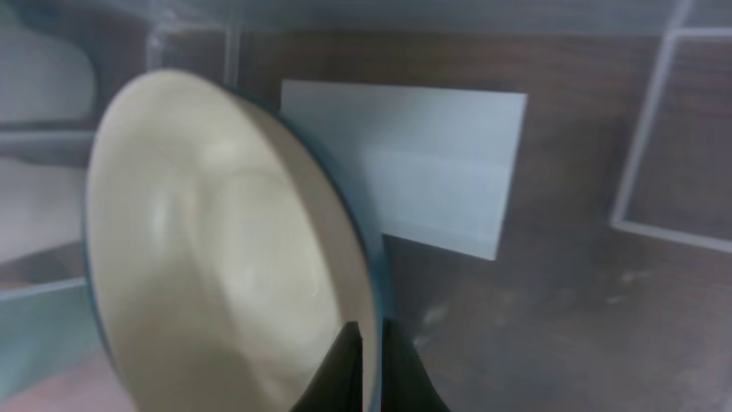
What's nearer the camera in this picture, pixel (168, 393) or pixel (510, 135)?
pixel (510, 135)
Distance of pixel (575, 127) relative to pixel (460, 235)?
approx. 6.5 cm
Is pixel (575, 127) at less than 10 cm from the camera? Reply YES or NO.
NO
